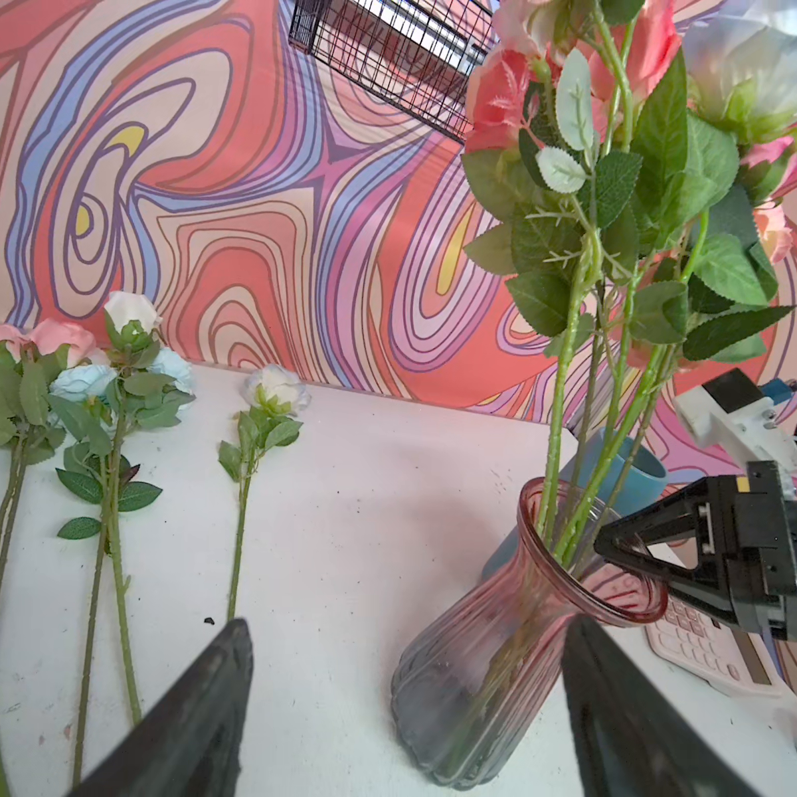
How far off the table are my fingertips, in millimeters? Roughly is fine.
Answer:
274
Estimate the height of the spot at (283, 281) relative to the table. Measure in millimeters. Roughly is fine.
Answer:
121
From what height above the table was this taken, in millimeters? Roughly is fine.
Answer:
357
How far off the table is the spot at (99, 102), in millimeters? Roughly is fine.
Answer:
249
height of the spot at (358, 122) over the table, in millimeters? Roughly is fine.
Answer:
336
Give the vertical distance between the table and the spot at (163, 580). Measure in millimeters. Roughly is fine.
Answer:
0
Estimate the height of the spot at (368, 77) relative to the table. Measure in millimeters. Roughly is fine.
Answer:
383
